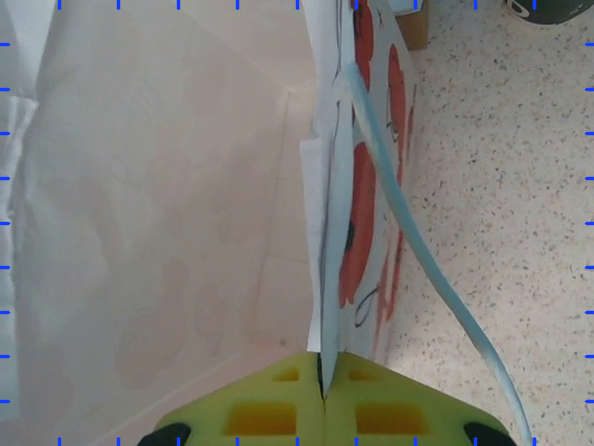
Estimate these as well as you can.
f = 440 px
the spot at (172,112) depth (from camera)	20.1 centimeters
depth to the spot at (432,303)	31.6 centimeters
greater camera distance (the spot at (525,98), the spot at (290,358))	The spot at (525,98)
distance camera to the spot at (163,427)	6.5 centimeters
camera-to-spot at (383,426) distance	7.2 centimeters
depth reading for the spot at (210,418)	6.6 centimeters
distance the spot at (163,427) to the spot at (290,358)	2.9 centimeters
